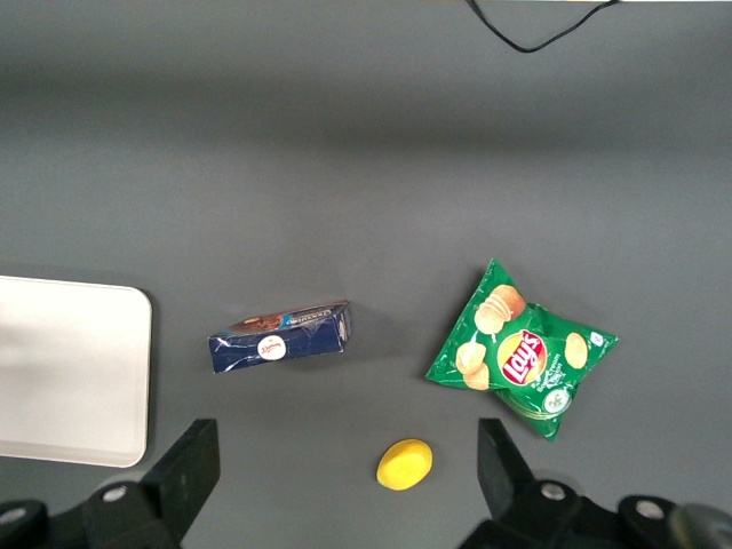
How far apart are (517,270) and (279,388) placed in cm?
35.1

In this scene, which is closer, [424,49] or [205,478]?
[205,478]

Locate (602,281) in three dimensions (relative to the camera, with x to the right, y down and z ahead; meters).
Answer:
(0.300, 0.014, 0.597)

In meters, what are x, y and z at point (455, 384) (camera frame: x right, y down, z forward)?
(0.104, 0.143, 0.570)

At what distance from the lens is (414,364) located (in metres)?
0.605

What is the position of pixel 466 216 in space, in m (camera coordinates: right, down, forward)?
(0.120, -0.070, 0.584)

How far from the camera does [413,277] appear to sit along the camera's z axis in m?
0.592

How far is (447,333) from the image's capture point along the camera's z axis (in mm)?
599

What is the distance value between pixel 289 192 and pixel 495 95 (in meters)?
0.285

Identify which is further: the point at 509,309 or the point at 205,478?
the point at 509,309

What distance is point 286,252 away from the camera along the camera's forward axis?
58.8 cm

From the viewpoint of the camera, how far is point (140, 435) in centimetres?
61.6

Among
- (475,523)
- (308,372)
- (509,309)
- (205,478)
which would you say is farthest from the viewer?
(475,523)

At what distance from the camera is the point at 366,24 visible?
55.5 centimetres

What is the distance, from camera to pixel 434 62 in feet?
1.845

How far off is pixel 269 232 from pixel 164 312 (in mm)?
175

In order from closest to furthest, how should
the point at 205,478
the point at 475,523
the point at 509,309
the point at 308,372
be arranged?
the point at 205,478 < the point at 509,309 < the point at 308,372 < the point at 475,523

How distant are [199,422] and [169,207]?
0.505 meters

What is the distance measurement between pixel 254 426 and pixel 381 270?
27.1 centimetres

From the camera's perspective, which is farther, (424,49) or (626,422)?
(626,422)

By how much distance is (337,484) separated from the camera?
2.049 ft

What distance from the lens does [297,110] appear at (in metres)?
0.568

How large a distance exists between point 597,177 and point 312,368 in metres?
0.443
